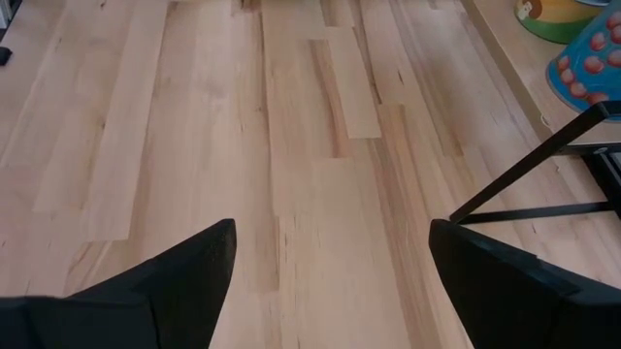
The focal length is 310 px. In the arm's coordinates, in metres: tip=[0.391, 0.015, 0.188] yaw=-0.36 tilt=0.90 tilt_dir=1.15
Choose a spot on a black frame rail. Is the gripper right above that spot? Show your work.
Black frame rail: at (608, 110)
Going straight down, the gripper lands at: (302, 312)
Gap right in the image ≈ 0.160 m
Gap up in the image ≈ 0.081 m
Image right, in the arm's axes = (cos(yaw), sin(yaw)) = (cos(-0.36), sin(-0.36)) = (0.936, -0.352)
Image up, in the arm's axes = (-sin(yaw), cos(yaw)) = (0.352, 0.936)
Move = gap right · image right + gap up · image up = 0.160 · (0.936, -0.352) + 0.081 · (0.352, 0.936) = (0.178, 0.019) m
Target = tip + move = (0.391, 0.015) + (0.178, 0.019) = (0.569, 0.034) m
Distance to move = √(0.178² + 0.019²) = 0.179 m
Lined up (within 0.02 m)? 0.179 ≥ 0.02, so no
